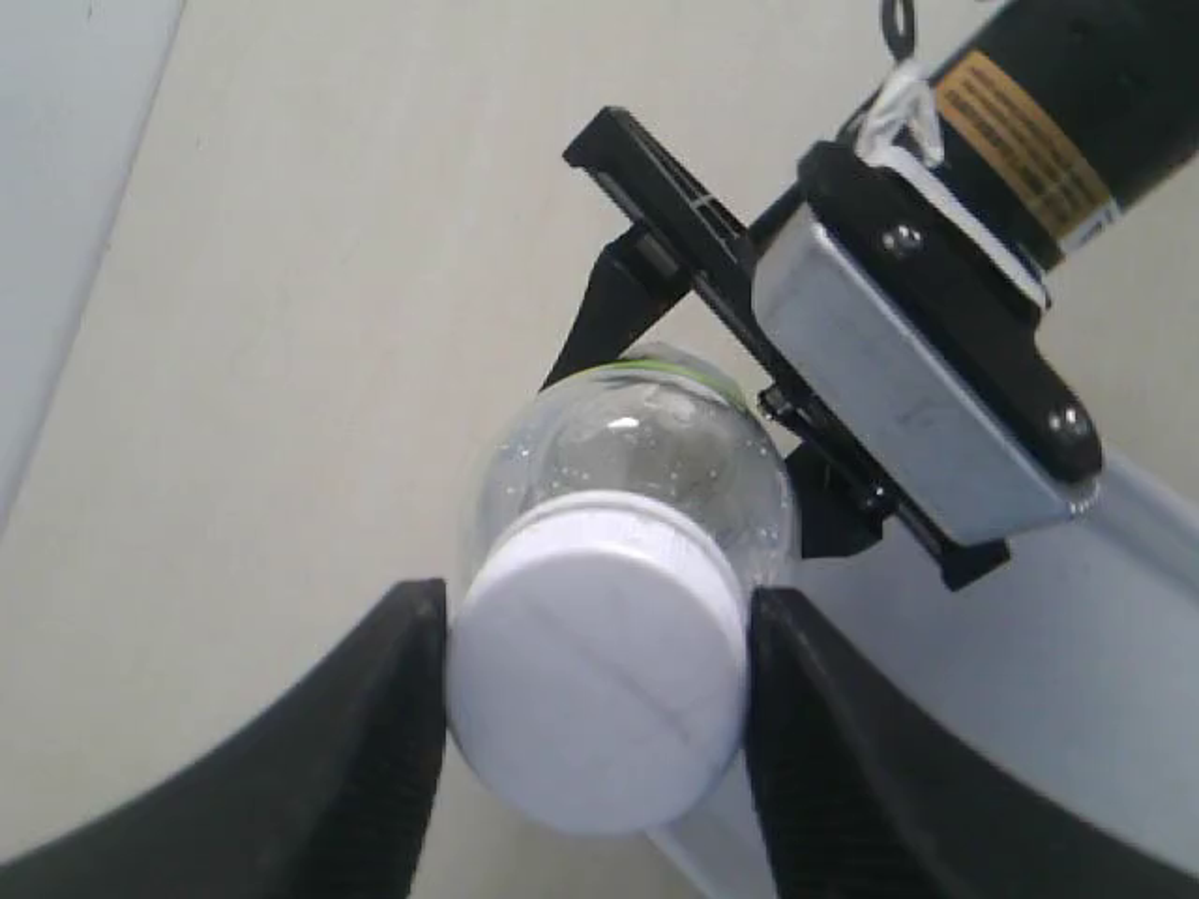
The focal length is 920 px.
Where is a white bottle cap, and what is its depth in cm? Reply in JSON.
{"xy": [609, 581], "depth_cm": 10.3}
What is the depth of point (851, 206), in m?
0.155
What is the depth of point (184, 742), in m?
0.380
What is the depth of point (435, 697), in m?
0.108
